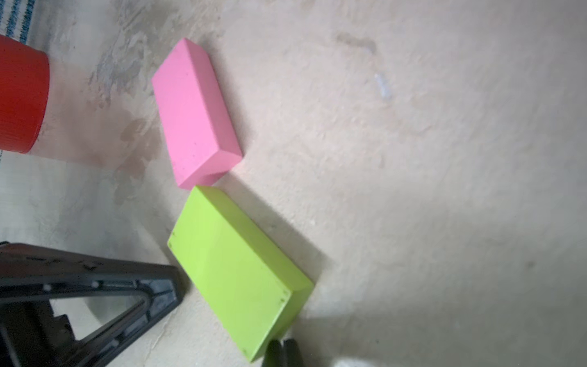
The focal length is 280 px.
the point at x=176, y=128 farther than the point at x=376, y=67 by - 2.9 cm
